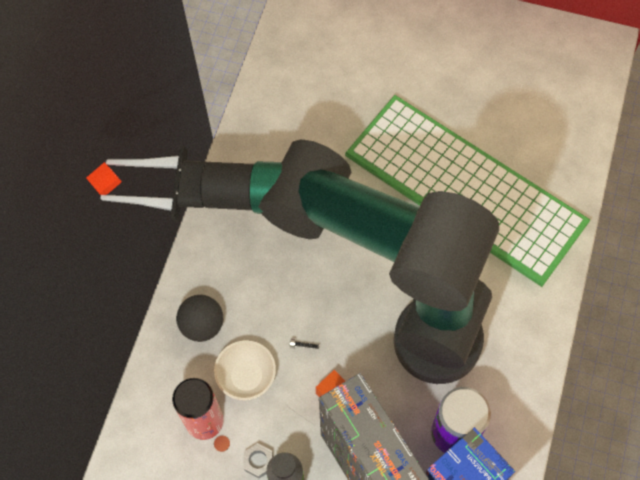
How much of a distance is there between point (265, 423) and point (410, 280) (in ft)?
1.25

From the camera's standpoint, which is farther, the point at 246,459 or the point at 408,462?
the point at 246,459

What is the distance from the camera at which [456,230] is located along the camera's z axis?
3.760 ft

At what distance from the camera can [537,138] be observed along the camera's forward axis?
1.60 meters

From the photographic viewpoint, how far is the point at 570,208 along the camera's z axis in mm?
1538

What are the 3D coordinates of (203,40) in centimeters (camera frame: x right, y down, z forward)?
(-31.6, -54.2, 280.7)

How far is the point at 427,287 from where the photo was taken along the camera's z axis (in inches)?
45.76

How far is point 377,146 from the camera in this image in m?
1.58

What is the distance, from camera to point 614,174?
8.632ft

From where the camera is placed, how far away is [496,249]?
151.4cm

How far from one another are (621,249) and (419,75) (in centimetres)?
111.2

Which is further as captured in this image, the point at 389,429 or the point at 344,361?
the point at 344,361

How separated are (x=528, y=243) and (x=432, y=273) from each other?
430 mm

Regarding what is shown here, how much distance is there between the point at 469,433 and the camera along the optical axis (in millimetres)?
1223

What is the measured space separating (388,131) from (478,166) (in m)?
0.15

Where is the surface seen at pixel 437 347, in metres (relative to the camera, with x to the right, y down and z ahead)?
(0.151, 0.138, 1.328)

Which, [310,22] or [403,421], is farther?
[310,22]
